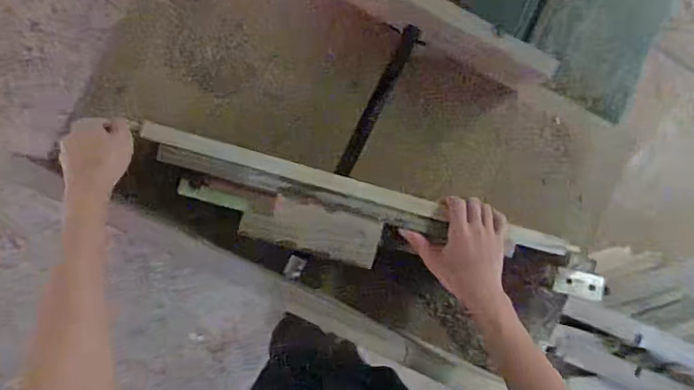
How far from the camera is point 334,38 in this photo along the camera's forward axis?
2.470ft

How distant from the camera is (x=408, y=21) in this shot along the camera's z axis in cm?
74.0

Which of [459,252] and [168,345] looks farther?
[168,345]

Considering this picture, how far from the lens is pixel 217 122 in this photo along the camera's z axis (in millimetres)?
764

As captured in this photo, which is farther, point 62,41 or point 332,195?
point 62,41

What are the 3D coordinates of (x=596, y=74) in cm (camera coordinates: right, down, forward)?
(41.4, -20.0, 84.2)

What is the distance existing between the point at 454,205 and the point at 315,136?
0.773 feet

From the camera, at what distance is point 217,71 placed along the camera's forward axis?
757 mm

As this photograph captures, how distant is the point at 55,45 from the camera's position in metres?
1.611

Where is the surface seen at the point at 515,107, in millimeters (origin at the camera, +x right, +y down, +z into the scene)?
(259, -135, 784)

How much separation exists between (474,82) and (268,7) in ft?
1.072

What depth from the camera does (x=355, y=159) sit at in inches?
30.71

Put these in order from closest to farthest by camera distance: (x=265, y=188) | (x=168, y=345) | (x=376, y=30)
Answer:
1. (x=265, y=188)
2. (x=376, y=30)
3. (x=168, y=345)

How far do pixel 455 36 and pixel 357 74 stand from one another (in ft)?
0.505

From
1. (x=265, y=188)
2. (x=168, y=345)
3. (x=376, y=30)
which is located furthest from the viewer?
(x=168, y=345)

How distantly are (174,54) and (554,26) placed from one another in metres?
0.601

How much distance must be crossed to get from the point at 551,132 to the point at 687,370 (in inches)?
52.67

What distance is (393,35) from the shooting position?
0.745 meters

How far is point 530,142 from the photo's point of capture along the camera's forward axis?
798mm

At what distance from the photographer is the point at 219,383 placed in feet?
5.049

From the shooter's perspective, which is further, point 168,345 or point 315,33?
point 168,345

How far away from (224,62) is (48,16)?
115.6cm

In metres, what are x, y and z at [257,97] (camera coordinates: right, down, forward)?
(-0.134, -0.147, 0.769)
